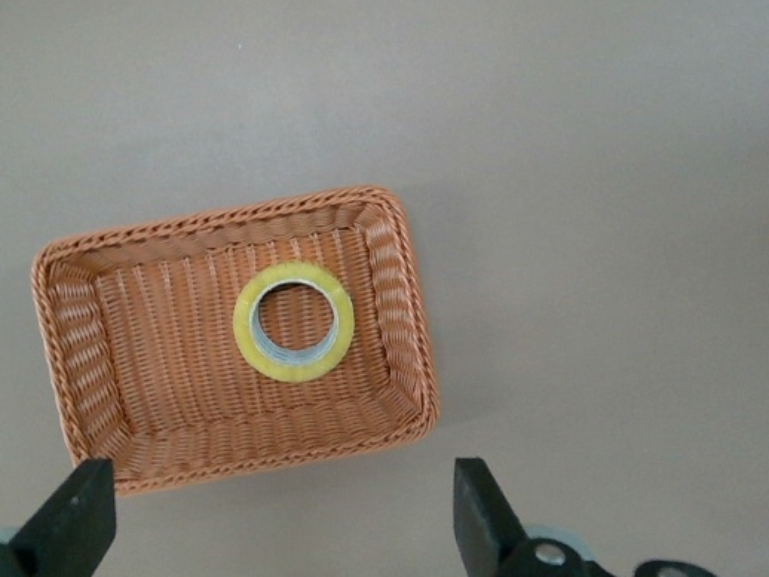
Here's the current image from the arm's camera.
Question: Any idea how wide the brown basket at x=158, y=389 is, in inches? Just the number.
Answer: 9.4

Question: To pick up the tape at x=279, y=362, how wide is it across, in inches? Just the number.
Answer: 4.3

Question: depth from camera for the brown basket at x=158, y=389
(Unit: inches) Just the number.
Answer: 22.8

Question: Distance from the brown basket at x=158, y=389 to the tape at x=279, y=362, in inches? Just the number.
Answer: 5.5

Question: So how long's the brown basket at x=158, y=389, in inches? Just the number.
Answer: 13.4

